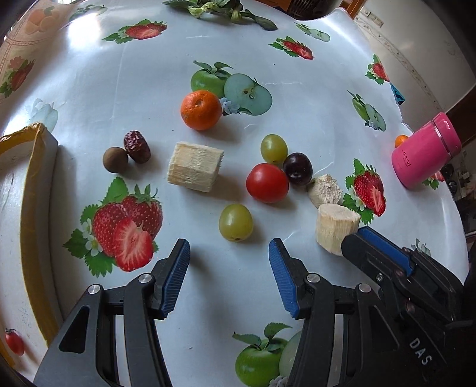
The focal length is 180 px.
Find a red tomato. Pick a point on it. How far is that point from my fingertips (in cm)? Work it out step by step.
Where the fingertips would meet: at (228, 242), depth ≈ 13.1 cm
Red tomato: at (267, 183), depth ≈ 12.8 cm
Ahead = object depth − fingertip depth = 12.8 − 13.1 = -0.3 cm
Right of the fingertips ≈ 2.7 cm
Down from the fingertips ≈ -4.3 cm
Total distance = √(ahead² + right² + down²) = √((-0.3)² + 2.7² + (-4.3)²) = 5.1 cm
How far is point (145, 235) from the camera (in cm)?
12.3
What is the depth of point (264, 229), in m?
0.14
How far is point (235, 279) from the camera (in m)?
0.12
